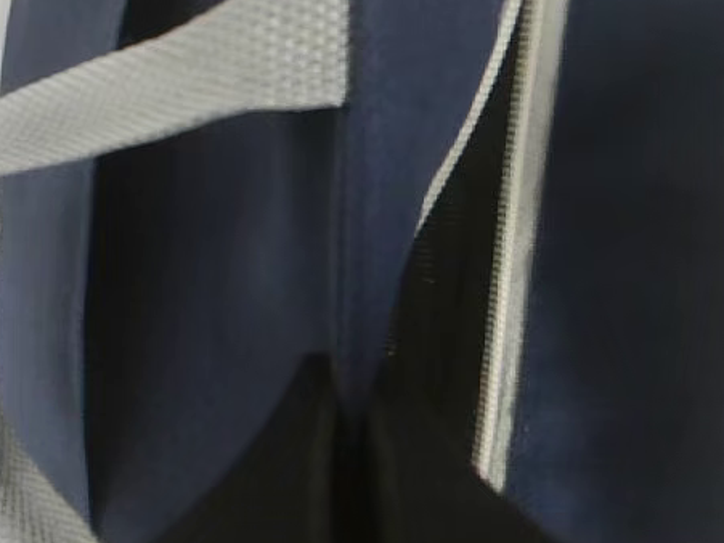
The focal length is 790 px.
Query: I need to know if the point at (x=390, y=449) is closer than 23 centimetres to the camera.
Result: yes
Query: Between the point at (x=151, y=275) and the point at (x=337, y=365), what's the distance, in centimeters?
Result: It comes to 4.5 centimetres.
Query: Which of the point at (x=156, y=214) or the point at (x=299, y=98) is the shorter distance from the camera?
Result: That's the point at (x=299, y=98).
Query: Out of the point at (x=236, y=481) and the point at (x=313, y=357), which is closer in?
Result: The point at (x=236, y=481) is the nearer one.
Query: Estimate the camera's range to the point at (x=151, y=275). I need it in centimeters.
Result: It's 13.6 centimetres away.
